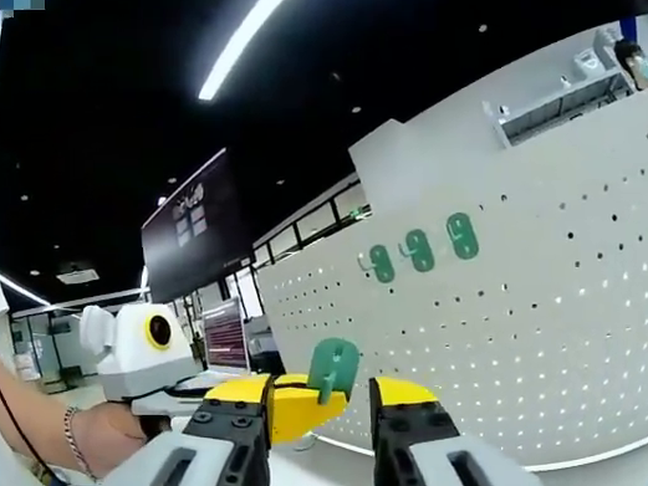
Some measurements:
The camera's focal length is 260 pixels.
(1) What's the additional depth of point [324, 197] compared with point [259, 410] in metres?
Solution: by 4.14 m
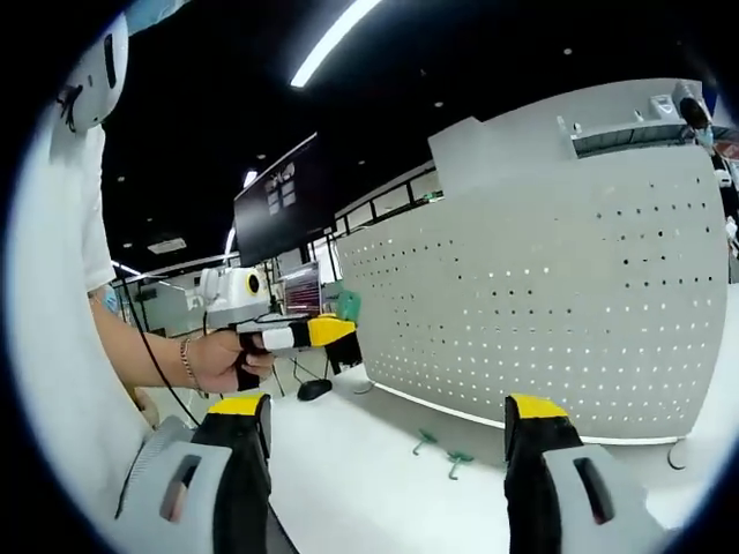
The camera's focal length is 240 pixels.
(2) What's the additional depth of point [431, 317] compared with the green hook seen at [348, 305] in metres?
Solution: by 0.15 m
